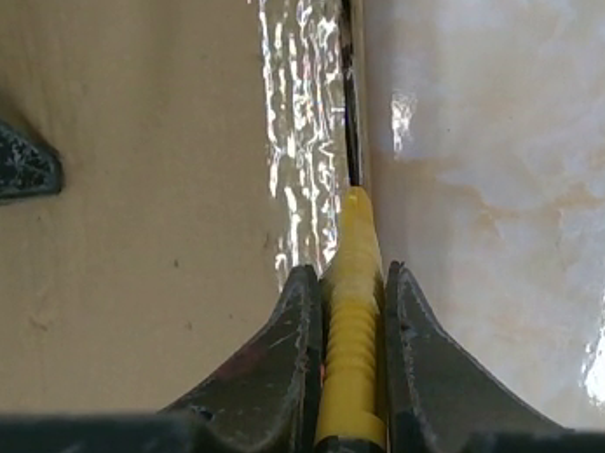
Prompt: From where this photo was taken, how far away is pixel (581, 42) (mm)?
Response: The camera is 198 millimetres from pixel (581, 42).

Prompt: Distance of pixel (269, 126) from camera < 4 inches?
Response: No

